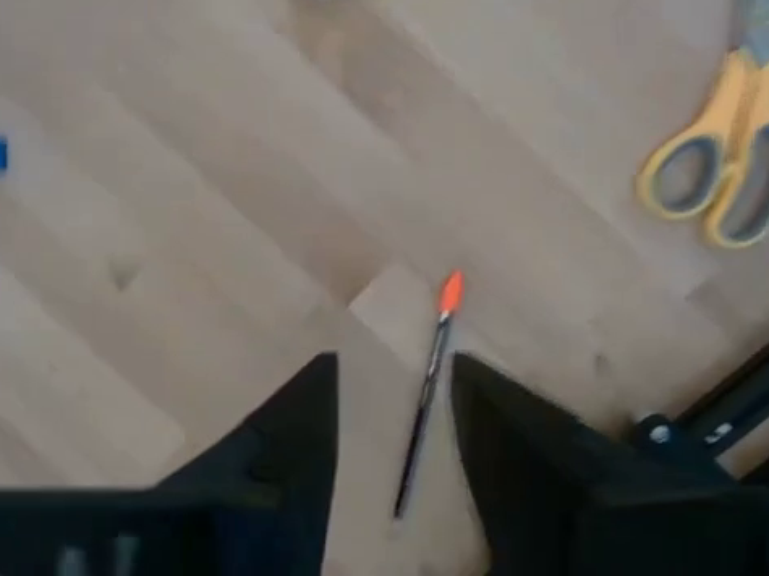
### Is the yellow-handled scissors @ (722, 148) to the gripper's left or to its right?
right

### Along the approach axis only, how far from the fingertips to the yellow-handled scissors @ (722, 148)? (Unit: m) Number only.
0.191

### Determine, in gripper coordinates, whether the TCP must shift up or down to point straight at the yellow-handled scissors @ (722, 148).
up

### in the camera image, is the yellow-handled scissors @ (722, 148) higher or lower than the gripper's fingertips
higher

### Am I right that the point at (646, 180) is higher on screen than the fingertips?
yes

